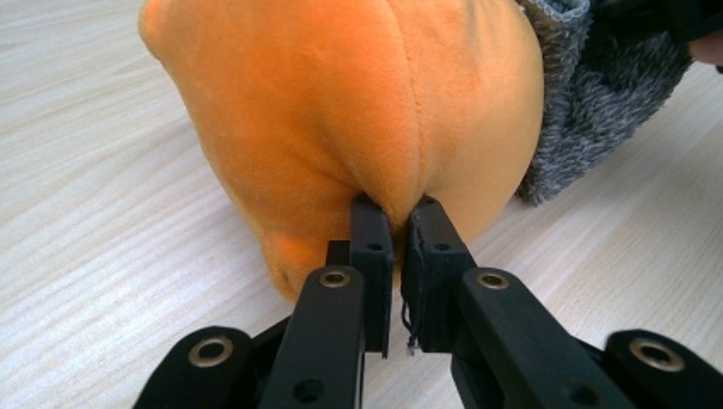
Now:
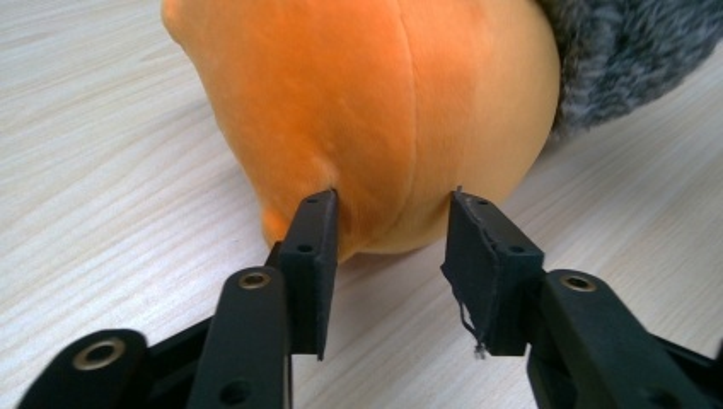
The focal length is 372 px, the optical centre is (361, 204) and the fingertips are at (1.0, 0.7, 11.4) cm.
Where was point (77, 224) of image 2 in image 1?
[45, 243]
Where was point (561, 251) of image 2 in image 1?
[528, 265]
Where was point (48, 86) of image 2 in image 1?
[15, 98]
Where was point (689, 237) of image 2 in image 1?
[645, 250]
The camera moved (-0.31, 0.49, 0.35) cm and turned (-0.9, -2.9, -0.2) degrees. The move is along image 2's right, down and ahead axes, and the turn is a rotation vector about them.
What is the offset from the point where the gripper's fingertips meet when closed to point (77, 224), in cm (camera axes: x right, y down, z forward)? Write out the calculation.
Match in image 1: (45, 243)
Lens distortion: small
Corrected for the turn = (45, 243) rotated by (0.9, 2.9, 0.2) degrees = (76, 235)
Disparity in y = 235 - 224 = 11 px
Pixels from centre = 235 - 204 = 31 px
Depth = (focal length × move down - pixels from centre × move ahead) / disparity = (372 × 0.49 - 31 × 0.35) / 11 = (182.28 - 10.85) / 11 = 171.43 / 11 = 15.6 cm
Right of the camera ≈ -12.1 cm
Down from the camera ≈ 0.8 cm
Offset = (right, down, depth) - fingertips = (-12.1, 0.8, 15.6) - (1.0, 0.7, 11.4) = (-13.1, 0.1, 4.2) cm
If I closed now, would that point be between the fingertips? no
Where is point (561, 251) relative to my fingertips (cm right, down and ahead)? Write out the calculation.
Match in image 1: (528, 265)
Lens distortion: small, but the shift is too small to rely on once the turn is undone
Depth ≈ 16.3 cm
Right of the camera = (x - centre x) × depth / focal length = (561 - 361) × 16.3 / 372 = 8.8 cm
Down from the camera = (y - centre y) × depth / focal length = (251 - 204) × 16.3 / 372 = 2.1 cm
Offset = (right, down, depth) - fingertips = (8.8, 2.1, 16.3) - (1.0, 0.7, 11.4) = (7.8, 1.4, 4.9) cm
If I closed now, would that point be between the fingertips? no
